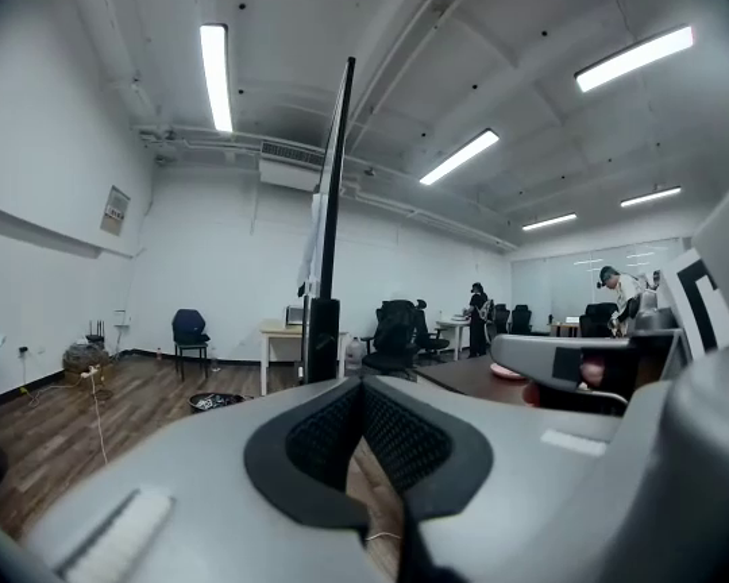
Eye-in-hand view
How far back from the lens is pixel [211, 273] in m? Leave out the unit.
2.50
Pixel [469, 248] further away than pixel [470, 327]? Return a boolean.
true
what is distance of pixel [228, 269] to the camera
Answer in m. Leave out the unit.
2.61
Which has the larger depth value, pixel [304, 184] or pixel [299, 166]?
pixel [304, 184]
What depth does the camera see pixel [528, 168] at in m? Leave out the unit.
2.72
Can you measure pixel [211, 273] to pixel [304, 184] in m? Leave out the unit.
1.89
